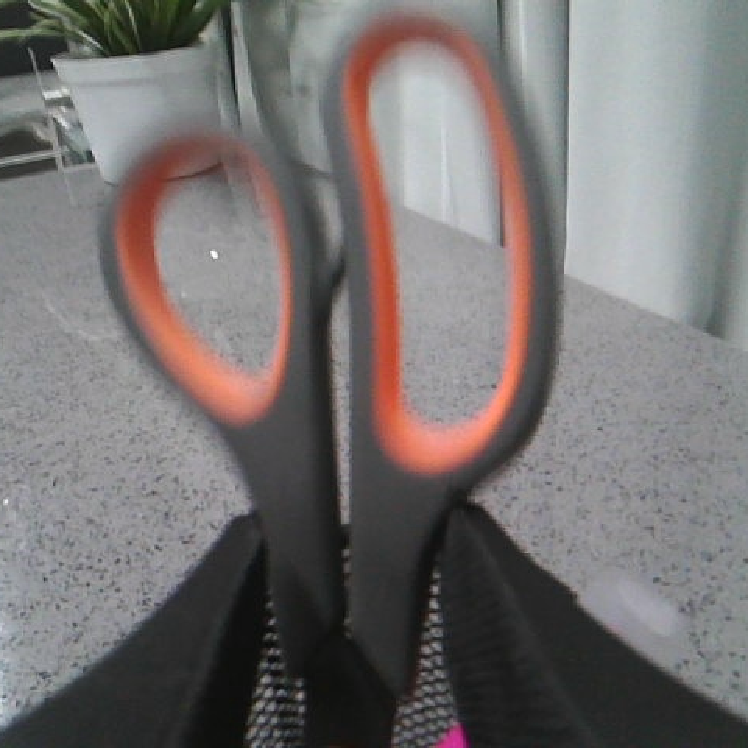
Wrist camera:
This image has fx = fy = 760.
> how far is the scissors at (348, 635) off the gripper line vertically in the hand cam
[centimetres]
down by 0.4 cm
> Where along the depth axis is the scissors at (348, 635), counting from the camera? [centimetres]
10.8 cm
